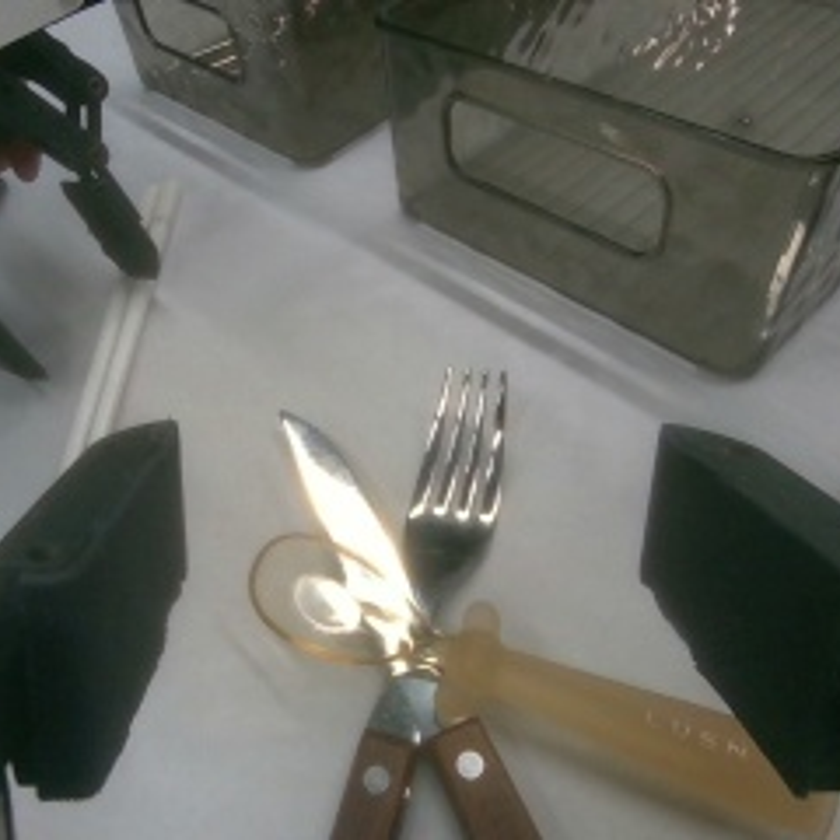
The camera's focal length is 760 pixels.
Q: If the robot kept only the left half of the image, would the translucent amber handle still be visible?
A: no
Q: Say the translucent amber handle is blown rightward. Does it drift toward the middle or the edge of the image?
A: the edge
